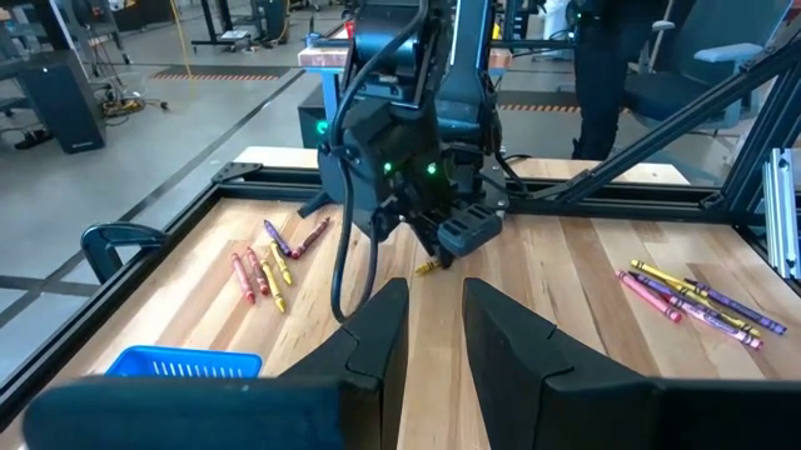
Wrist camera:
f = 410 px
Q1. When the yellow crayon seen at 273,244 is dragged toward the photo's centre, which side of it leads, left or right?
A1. Right.

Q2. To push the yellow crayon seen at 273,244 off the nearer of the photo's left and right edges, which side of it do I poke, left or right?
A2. Right.

